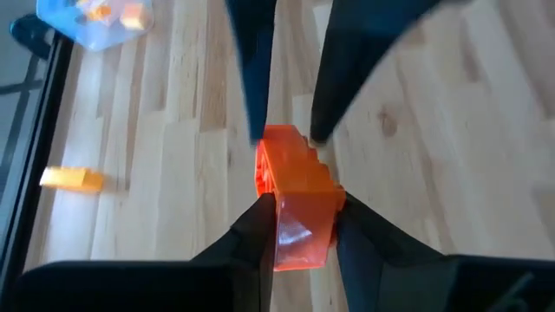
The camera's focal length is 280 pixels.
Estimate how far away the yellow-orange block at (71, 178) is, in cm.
35.6
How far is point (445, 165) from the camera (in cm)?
30.0
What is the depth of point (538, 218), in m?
0.27
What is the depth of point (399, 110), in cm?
33.0
